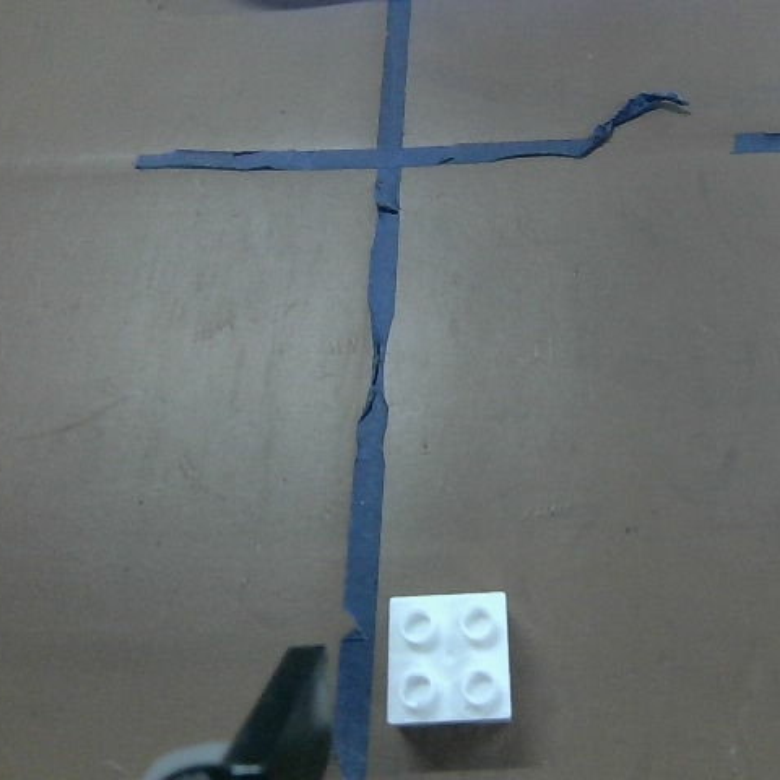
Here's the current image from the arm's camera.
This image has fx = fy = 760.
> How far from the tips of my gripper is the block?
Approximately 47 mm
